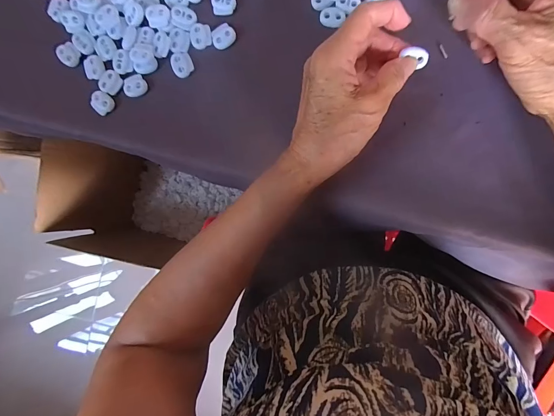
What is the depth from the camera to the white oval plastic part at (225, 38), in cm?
28.9
